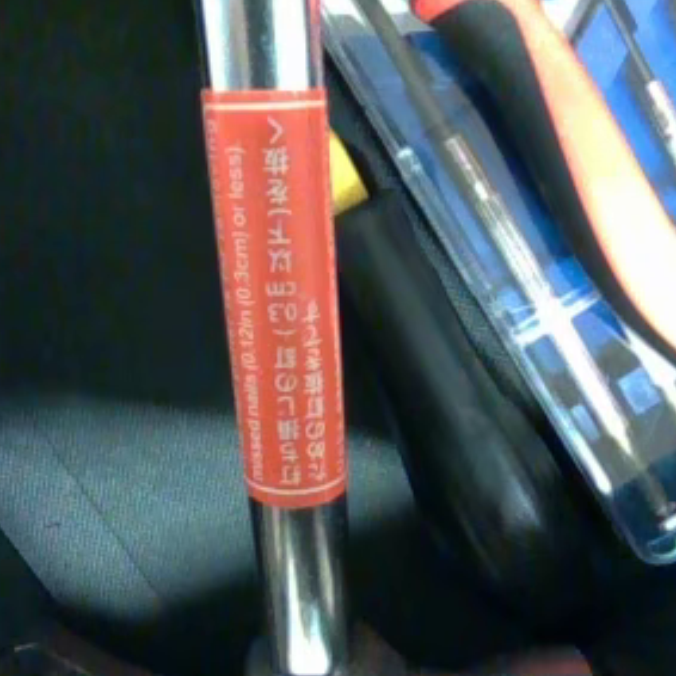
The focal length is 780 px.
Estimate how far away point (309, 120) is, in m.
0.060
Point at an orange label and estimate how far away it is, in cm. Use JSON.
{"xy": [266, 125], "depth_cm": 5.8}
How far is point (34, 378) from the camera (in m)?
0.138
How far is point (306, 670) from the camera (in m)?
0.079
